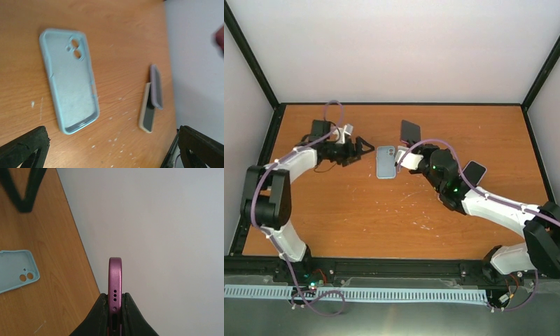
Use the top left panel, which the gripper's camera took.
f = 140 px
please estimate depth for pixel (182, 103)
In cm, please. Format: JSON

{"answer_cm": 74.2}

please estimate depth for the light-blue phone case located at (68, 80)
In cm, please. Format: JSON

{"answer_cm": 21.2}

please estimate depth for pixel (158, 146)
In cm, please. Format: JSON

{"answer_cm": 51.5}

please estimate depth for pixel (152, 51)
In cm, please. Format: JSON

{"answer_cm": 51.4}

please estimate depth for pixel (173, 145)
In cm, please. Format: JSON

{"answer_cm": 65.8}

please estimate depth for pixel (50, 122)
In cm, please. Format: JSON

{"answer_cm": 18.9}

